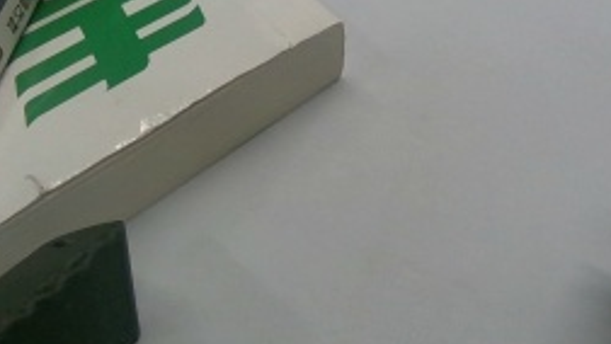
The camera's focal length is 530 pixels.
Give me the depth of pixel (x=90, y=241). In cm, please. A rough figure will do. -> 8
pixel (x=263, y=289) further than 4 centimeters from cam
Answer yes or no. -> Yes.
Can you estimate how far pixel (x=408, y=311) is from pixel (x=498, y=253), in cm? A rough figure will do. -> 2
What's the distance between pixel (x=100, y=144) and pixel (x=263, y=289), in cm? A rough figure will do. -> 4
